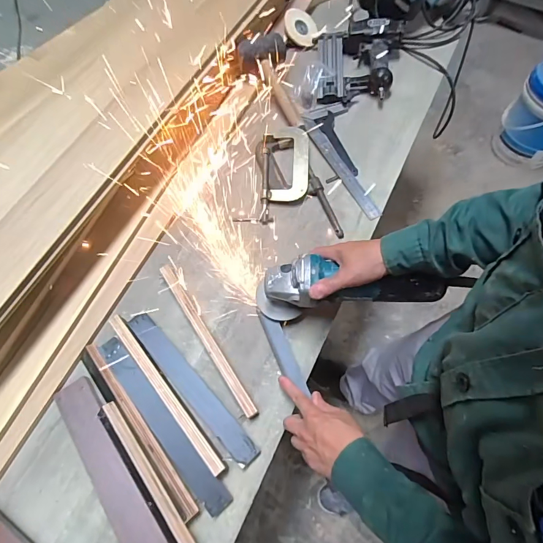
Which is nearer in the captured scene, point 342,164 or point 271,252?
point 271,252

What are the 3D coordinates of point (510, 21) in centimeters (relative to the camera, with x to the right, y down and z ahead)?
(133.0, -139.5, 205.5)

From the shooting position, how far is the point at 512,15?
200.4 cm

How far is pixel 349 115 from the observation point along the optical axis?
0.83 metres

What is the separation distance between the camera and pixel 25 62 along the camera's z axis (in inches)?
35.03

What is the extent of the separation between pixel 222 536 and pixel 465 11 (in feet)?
4.19

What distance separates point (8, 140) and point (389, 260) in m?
0.67

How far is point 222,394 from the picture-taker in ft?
1.89

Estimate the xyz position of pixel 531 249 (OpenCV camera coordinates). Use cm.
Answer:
(19.2, -1.7, 27.2)

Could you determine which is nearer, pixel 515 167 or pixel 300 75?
pixel 300 75

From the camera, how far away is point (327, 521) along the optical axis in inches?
44.22

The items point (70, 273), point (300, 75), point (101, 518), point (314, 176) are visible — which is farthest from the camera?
point (300, 75)

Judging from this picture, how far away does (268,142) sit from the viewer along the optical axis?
0.78 meters

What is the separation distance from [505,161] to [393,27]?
1113 mm

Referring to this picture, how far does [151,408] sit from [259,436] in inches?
6.56

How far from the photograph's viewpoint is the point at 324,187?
73.5 centimetres

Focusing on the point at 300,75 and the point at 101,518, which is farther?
the point at 300,75

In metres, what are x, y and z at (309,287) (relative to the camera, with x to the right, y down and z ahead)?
(0.054, 0.023, 0.527)

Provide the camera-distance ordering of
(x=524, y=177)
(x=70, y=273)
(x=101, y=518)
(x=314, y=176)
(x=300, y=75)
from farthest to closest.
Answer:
(x=524, y=177) → (x=300, y=75) → (x=314, y=176) → (x=70, y=273) → (x=101, y=518)

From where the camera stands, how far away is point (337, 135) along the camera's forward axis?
2.639ft

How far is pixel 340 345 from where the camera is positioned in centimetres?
134.8

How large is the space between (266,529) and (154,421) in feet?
2.64

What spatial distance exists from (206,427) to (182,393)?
0.06 meters
